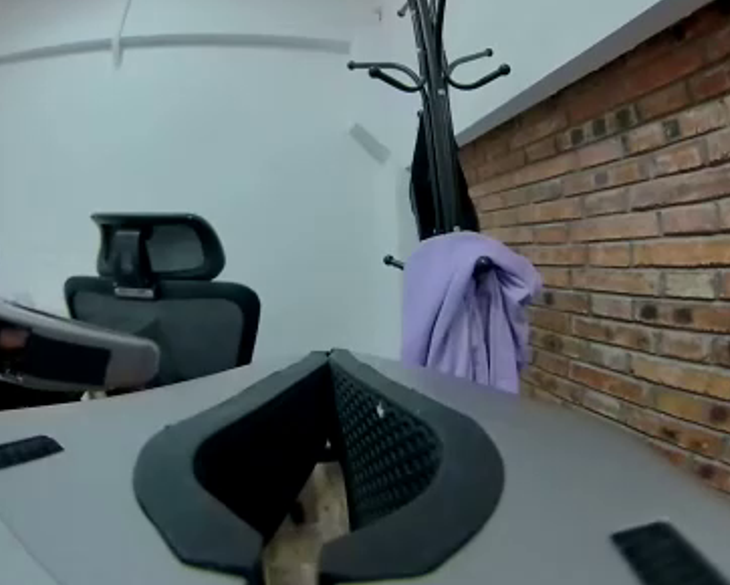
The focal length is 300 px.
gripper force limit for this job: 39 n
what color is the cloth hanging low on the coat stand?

light purple

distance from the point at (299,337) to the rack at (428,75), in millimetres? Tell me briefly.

1181 millimeters or so.

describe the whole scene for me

it's an indoor room seen past the dark, open gripper and grey surface in the foreground. a black mesh office chair with a headrest sits on the left, and a black coat stand with clothes hanging on it is near the corner. the wall behind is pale, and there's a brick wall on the right.

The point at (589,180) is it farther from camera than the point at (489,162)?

no

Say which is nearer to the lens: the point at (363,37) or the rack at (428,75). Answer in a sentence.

That's the rack at (428,75).

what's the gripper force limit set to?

the gripper force limit is 39 n.

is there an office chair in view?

yes, there is

